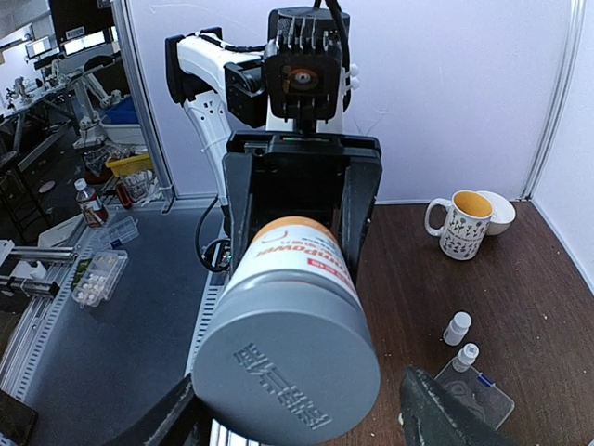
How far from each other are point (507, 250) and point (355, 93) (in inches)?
19.05

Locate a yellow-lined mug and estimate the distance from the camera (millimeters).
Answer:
(459, 223), 538 millimeters

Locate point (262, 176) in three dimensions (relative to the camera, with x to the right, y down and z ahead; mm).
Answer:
(-24, -27, 193)

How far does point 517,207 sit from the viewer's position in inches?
28.02

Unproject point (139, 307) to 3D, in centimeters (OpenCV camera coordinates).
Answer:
(-31.2, 16.7, 53.8)

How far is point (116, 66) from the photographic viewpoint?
102.1cm

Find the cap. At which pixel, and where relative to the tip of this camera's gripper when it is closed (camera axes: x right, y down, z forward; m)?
(288, 376), offset (-0.005, -0.015, -0.019)

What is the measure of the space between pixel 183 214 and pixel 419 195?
610mm

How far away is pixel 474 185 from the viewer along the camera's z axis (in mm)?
768

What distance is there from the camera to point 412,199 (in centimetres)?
79.7

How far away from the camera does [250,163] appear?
7.01 inches

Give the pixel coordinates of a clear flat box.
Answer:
[478,391]

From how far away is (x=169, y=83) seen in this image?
456 millimetres

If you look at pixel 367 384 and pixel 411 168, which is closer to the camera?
pixel 367 384

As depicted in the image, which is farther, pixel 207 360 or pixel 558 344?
pixel 558 344

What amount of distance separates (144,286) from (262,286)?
594 mm

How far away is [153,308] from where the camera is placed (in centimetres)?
53.6

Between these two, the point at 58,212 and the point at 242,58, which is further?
the point at 58,212

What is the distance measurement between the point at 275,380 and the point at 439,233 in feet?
2.015

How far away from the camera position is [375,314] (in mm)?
516
